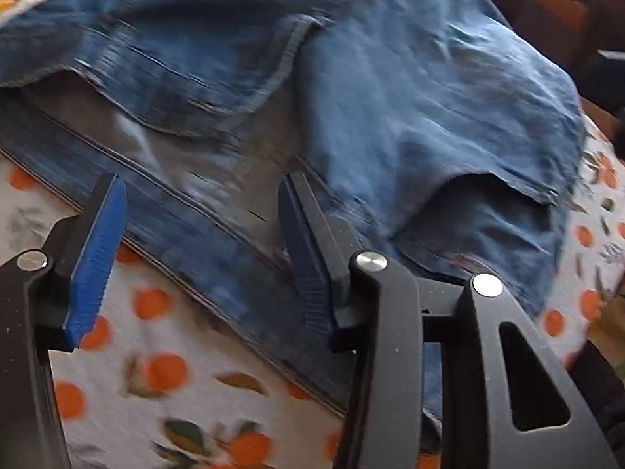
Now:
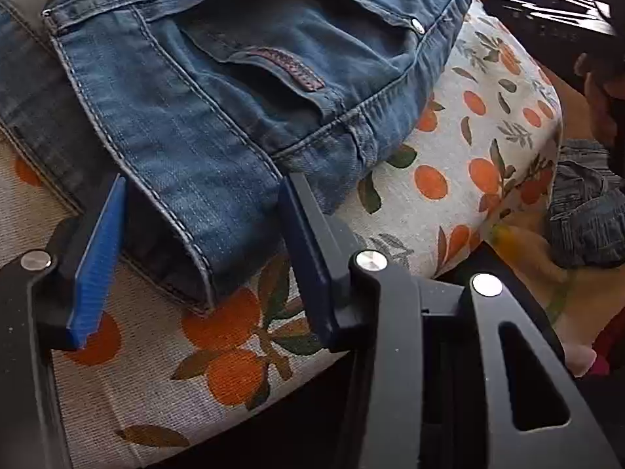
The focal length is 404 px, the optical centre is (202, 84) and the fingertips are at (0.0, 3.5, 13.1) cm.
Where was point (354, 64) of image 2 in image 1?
[523, 258]
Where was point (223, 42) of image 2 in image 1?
[426, 249]
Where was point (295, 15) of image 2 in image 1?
[476, 215]
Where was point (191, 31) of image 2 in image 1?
[400, 242]
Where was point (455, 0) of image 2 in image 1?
[577, 150]
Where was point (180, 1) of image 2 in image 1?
[390, 218]
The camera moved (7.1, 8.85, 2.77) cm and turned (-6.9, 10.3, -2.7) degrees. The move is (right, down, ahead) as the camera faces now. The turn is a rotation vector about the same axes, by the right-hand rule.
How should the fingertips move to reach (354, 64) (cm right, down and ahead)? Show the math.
In image 1: (523, 258)
Lens distortion: too large to triangulate
Depth ≈ 16.4 cm
Right of the camera ≈ 6.5 cm
Down from the camera ≈ -0.8 cm
Offset = (right, down, depth) - fingertips = (6.5, -0.8, 16.4) - (0.0, 3.5, 13.1) = (6.5, -4.3, 3.3) cm
Between the fingers? no
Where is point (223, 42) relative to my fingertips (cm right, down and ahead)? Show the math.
In image 1: (426, 249)
Lens distortion: too large to triangulate
Depth ≈ 16.8 cm
Right of the camera = (x - centre x) × depth / focal length = (223 - 202) × 16.8 / 404 = 0.9 cm
Down from the camera = (y - centre y) × depth / focal length = (42 - 84) × 16.8 / 404 = -1.7 cm
Offset = (right, down, depth) - fingertips = (0.9, -1.7, 16.8) - (0.0, 3.5, 13.1) = (0.9, -5.2, 3.7) cm
Between the fingers? no
